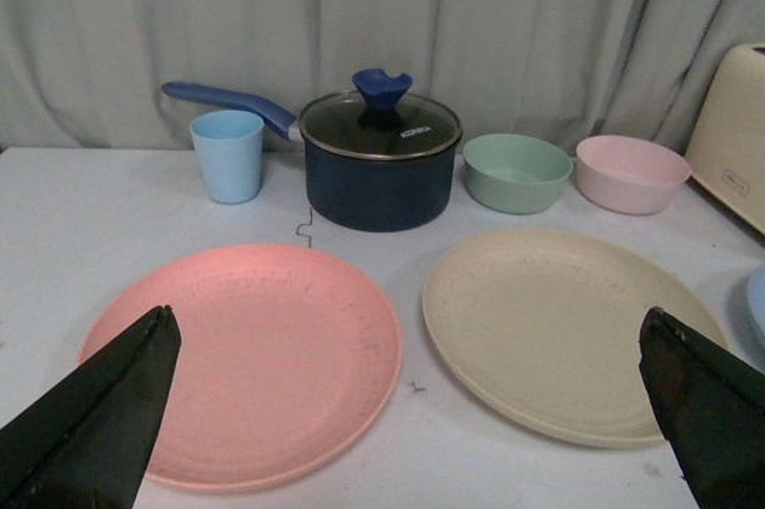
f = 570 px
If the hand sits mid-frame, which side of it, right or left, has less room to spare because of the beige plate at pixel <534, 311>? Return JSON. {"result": "right"}
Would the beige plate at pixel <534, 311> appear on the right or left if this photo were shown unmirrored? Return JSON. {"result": "right"}
